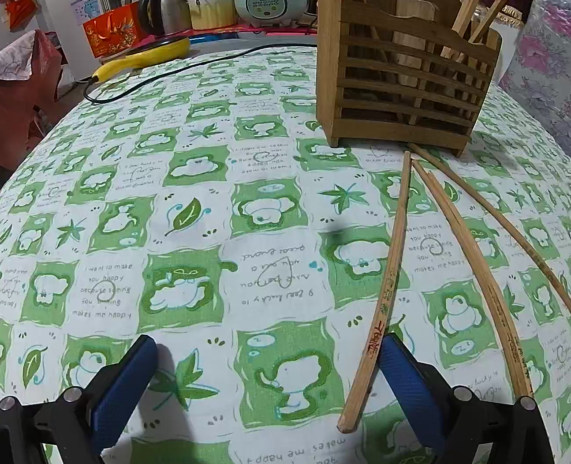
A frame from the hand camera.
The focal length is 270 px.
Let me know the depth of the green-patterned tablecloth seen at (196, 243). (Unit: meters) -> 0.141 meters.
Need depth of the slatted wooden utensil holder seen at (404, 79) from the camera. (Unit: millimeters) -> 169 millimeters.
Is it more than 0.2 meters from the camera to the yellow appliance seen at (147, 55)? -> Yes.
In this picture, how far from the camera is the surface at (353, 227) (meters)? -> 0.153 meters.
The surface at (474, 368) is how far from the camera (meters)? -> 0.100 meters.
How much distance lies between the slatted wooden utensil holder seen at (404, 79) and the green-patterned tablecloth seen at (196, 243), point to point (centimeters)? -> 18.7 centimeters.
